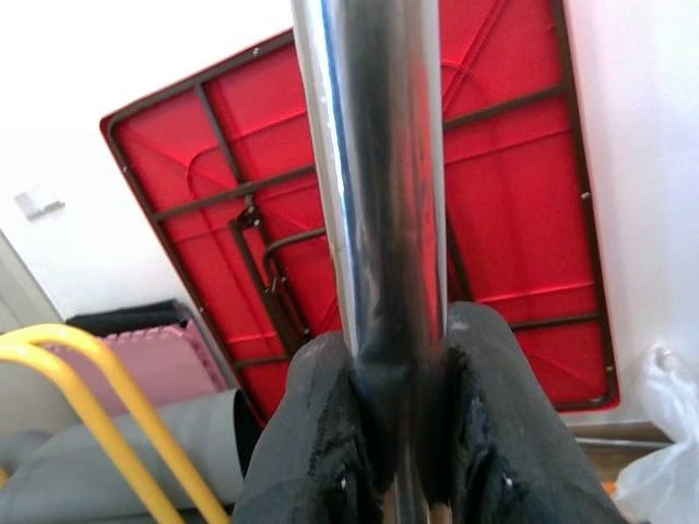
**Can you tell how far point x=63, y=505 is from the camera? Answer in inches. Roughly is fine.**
40in.

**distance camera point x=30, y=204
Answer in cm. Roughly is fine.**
118cm.

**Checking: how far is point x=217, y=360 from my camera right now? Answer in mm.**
1202mm.

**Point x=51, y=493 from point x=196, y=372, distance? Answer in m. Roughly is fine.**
0.39m.

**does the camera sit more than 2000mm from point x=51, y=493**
No.

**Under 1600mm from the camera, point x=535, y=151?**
Yes.

